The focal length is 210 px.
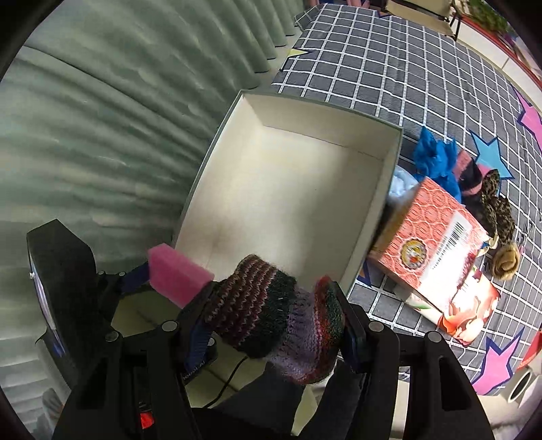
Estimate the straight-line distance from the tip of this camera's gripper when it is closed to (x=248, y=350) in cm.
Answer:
5.0

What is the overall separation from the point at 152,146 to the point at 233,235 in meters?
0.576

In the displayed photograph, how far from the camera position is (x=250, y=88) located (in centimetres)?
90.7

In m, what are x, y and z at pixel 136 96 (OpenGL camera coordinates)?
(-0.417, 0.409, -0.437)

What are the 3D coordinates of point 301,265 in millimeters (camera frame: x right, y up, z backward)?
(39, -48, -281)

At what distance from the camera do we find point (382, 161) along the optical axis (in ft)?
0.837

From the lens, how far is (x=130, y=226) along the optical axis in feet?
2.230

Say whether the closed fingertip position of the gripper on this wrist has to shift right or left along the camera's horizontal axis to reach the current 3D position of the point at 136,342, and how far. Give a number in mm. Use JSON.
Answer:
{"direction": "left", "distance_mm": 58}

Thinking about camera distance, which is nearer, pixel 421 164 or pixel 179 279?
pixel 179 279

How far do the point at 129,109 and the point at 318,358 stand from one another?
72.2 centimetres

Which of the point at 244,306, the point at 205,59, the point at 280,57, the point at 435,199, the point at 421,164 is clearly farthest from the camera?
the point at 280,57

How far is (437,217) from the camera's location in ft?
0.378

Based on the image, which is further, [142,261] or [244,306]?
[142,261]

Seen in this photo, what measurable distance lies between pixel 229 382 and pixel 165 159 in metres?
0.840

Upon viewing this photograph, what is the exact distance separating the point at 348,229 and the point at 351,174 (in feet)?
0.253

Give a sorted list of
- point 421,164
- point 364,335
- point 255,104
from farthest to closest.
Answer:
point 255,104 > point 421,164 > point 364,335

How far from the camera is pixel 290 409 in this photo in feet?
0.974

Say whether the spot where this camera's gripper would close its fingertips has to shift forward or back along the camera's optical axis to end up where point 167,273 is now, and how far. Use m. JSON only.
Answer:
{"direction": "forward", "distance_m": 0.043}

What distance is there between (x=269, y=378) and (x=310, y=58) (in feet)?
2.105

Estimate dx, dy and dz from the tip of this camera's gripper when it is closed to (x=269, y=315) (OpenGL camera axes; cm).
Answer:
(-0.3, -0.3, 3.9)

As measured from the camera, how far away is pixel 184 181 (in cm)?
88.5

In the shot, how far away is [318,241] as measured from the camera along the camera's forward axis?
276mm

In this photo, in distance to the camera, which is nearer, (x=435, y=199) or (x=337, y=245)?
(x=435, y=199)

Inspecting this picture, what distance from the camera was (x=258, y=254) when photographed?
0.982ft

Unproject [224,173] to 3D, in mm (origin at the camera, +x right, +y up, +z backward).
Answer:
(-66, 78, -272)

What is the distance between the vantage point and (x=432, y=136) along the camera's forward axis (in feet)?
0.664

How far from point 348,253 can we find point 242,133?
0.720 ft
